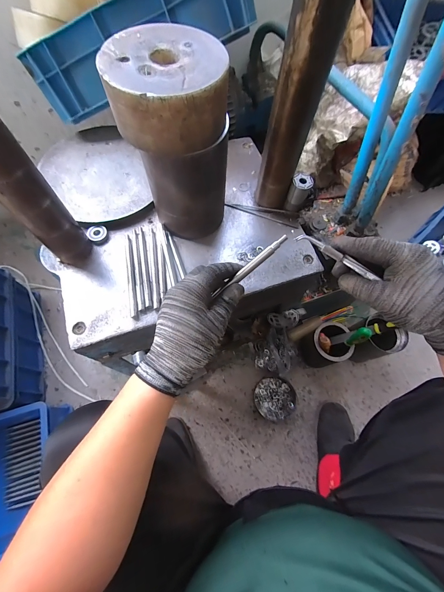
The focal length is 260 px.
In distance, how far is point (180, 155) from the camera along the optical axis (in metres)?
0.333

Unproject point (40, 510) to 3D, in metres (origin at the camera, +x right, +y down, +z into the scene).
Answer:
(-0.175, 0.206, 0.252)

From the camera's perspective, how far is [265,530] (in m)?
0.321

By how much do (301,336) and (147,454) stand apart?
64.7 centimetres

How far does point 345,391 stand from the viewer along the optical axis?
821 mm

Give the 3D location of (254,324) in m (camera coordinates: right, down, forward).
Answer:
(0.093, 0.081, 0.742)

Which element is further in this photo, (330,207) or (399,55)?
(330,207)

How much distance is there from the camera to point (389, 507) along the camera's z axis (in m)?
0.371

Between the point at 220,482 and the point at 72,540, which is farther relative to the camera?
the point at 220,482

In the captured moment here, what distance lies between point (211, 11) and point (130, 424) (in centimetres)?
68.3

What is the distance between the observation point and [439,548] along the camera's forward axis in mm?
325

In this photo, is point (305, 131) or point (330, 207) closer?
point (305, 131)

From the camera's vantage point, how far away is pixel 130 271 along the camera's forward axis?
46.4 cm

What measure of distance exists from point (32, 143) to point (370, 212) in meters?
0.986

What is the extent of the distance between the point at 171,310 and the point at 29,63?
561mm

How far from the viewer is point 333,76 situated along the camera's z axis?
518 millimetres

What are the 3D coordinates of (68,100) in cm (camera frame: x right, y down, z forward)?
(-30.2, -38.6, 51.4)

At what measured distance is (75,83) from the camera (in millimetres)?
502

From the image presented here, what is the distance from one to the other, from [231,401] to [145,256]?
0.535 m

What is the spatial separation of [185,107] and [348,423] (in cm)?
84.6

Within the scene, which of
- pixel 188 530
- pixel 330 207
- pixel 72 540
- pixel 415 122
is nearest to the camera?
pixel 72 540

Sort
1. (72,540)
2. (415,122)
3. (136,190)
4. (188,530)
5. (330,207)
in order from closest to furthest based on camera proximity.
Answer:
(72,540) → (188,530) → (415,122) → (136,190) → (330,207)

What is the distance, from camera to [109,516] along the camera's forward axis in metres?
0.261
